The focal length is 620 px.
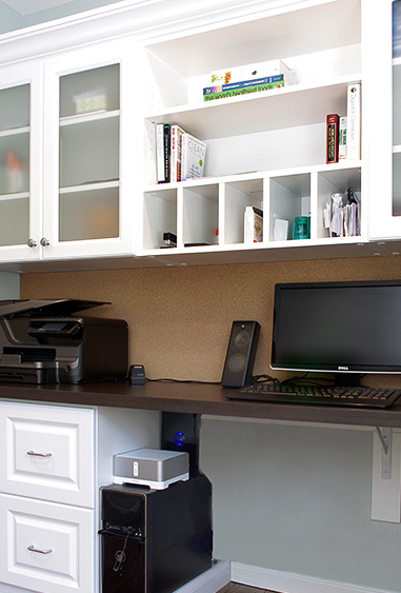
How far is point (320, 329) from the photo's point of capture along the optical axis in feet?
7.23

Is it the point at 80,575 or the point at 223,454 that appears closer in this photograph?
the point at 80,575

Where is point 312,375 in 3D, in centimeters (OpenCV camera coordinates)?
(42, 30, 232)

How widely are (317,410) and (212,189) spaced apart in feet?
3.15

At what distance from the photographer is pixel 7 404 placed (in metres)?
2.26

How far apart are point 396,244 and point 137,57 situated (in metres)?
1.21

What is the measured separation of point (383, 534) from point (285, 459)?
431mm

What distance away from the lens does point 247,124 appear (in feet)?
7.79

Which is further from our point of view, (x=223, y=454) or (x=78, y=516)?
(x=223, y=454)

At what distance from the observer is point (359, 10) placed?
2042 mm

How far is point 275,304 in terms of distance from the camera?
2295mm

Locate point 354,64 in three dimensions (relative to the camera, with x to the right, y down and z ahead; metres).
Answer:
(0.57, -0.86, 2.30)

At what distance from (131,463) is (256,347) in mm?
644

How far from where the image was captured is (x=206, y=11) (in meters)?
2.20

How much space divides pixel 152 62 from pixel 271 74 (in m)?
0.50

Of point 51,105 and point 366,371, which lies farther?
point 51,105

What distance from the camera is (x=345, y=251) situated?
215 cm

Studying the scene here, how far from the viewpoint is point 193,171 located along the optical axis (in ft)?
7.86

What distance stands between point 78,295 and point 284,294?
1.07 metres

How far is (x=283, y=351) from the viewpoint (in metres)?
2.25

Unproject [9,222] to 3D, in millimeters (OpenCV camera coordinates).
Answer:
(-819, -317, 2675)
